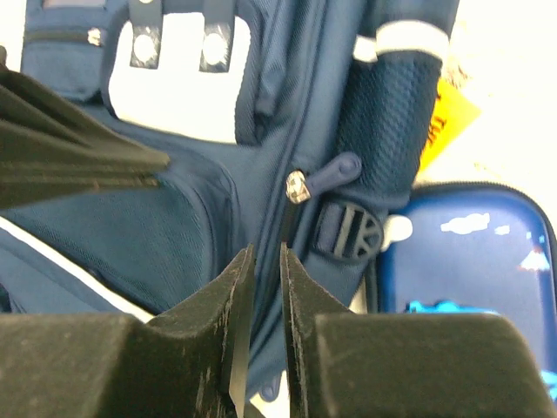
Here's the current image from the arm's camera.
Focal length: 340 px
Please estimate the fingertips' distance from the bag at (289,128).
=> Roughly 6.9 cm.
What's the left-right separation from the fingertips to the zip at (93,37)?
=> Left 12.5 cm.
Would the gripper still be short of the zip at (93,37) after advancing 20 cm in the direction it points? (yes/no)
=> No.
